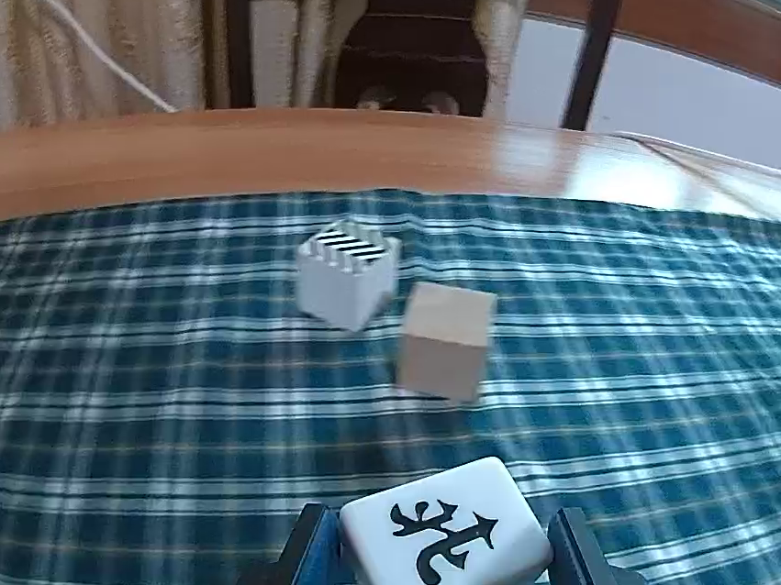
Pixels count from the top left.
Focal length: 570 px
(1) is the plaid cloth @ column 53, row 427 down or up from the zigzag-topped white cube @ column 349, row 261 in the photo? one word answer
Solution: Down.
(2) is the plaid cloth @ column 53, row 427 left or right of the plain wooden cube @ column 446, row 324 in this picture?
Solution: Left.
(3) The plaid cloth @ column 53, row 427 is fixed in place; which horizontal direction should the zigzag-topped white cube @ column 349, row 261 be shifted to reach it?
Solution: Left.
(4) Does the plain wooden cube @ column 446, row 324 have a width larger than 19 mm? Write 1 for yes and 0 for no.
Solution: 1
